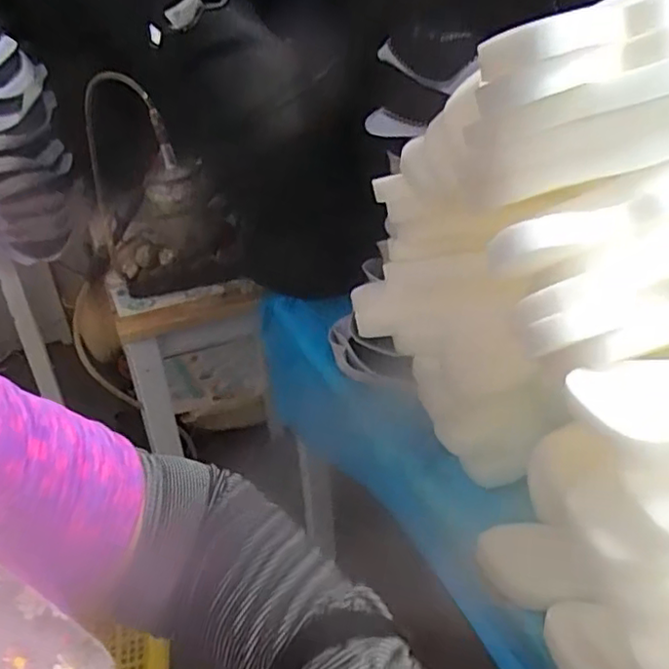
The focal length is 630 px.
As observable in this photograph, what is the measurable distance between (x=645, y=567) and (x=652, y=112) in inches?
10.63

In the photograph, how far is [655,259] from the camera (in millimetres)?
400

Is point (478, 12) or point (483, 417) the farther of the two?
point (478, 12)

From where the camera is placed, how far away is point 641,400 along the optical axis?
1.361ft

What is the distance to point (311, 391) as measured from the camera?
0.757 m

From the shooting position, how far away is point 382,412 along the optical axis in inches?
26.08

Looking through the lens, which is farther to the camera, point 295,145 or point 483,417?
point 295,145

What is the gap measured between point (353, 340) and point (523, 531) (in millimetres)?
306

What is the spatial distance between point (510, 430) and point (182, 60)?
59.0 centimetres

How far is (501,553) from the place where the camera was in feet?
1.564

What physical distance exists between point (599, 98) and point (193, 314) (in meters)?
0.649

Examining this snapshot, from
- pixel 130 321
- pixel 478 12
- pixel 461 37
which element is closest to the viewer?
pixel 461 37

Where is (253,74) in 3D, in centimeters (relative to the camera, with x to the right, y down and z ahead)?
(-9.1, -28.7, 72.0)

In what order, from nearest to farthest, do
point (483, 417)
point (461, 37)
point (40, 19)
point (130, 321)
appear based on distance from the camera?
point (483, 417) → point (461, 37) → point (130, 321) → point (40, 19)

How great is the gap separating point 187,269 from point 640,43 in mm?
696

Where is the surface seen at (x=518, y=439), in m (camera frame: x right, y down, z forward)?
(0.146, 0.084, 0.506)

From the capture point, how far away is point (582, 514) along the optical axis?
15.65 inches

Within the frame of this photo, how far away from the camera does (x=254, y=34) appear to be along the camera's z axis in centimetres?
69.1

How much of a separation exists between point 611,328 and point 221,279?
0.669m

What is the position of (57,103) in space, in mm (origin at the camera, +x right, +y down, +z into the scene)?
(-526, -435, 1217)

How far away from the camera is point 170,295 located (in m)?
0.930

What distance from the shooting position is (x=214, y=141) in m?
0.867

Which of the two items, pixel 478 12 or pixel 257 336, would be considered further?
pixel 257 336
